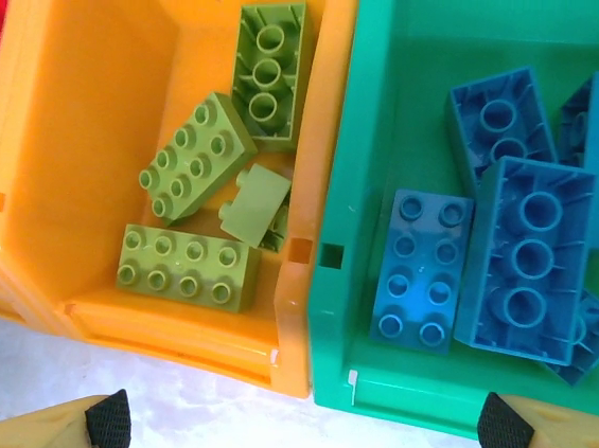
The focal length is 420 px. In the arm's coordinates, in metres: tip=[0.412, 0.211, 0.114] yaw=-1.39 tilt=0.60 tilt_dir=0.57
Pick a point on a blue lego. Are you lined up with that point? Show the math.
Blue lego: at (423, 260)
Spot straight below the gripper: (338, 376)
Error right in the picture ≈ 0.030 m
Error up in the picture ≈ 0.042 m
Picture right, in the arm's axes = (cos(yaw), sin(yaw)) = (cos(-1.39), sin(-1.39)) = (0.180, -0.984)
Picture up, in the arm's axes = (-sin(yaw), cos(yaw)) = (0.984, 0.180)
Move = error right * picture right + error up * picture up = 0.030 * (0.180, -0.984) + 0.042 * (0.984, 0.180) = (0.047, -0.022) m
New position = tip + move = (0.412, 0.211) + (0.047, -0.022) = (0.459, 0.189) m
Length of the move = sqrt(0.047^2 + (-0.022)^2) = 0.052 m
Lined up (within 0.02 m)? 0.052 >= 0.02, so no
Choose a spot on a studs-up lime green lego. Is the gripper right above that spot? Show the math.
Studs-up lime green lego: at (211, 147)
Spot straight below the gripper: (338, 376)
Error right in the picture ≈ -0.055 m
Error up in the picture ≈ 0.090 m
Picture right, in the arm's axes = (cos(yaw), sin(yaw)) = (cos(-1.39), sin(-1.39)) = (0.180, -0.984)
Picture up, in the arm's axes = (-sin(yaw), cos(yaw)) = (0.984, 0.180)
Move = error right * picture right + error up * picture up = -0.055 * (0.180, -0.984) + 0.090 * (0.984, 0.180) = (0.079, 0.070) m
New position = tip + move = (0.412, 0.211) + (0.079, 0.070) = (0.491, 0.281) m
Length of the move = sqrt(0.079^2 + 0.070^2) = 0.106 m
Lined up (within 0.02 m)? 0.106 >= 0.02, so no
